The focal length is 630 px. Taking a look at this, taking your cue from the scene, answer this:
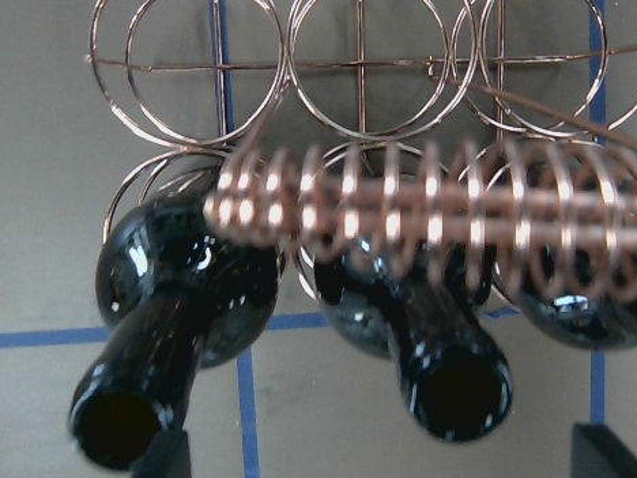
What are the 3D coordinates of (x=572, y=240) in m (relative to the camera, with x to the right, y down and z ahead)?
(0.069, 0.000, 0.170)

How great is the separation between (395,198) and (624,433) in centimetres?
36.0

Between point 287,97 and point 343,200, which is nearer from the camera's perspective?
point 343,200

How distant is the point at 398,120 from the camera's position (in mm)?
390

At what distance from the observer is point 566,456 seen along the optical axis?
43.6 centimetres

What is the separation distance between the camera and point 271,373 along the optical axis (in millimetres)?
423

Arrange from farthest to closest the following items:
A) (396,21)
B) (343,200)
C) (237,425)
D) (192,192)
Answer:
(237,425)
(396,21)
(192,192)
(343,200)

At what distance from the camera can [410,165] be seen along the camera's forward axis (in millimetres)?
394

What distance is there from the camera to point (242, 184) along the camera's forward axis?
17.5 centimetres

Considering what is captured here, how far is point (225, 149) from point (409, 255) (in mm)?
237

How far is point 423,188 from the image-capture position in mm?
164

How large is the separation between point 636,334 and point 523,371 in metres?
0.213

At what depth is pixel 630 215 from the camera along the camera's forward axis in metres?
0.170

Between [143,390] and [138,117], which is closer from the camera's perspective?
[143,390]

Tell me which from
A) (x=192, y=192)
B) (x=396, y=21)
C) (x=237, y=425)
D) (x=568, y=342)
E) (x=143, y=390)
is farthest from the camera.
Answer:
(x=237, y=425)

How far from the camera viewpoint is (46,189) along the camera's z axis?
0.398 meters

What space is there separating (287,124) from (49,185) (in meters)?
0.154

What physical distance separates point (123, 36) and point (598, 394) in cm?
38.7

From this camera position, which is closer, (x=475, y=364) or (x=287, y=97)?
(x=475, y=364)

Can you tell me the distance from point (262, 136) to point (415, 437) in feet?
0.743

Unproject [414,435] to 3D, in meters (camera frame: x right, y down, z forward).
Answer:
(0.065, 0.132, 0.432)

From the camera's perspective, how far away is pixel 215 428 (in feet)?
1.411

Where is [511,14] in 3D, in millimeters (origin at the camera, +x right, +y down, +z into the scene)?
(119, -138, 378)
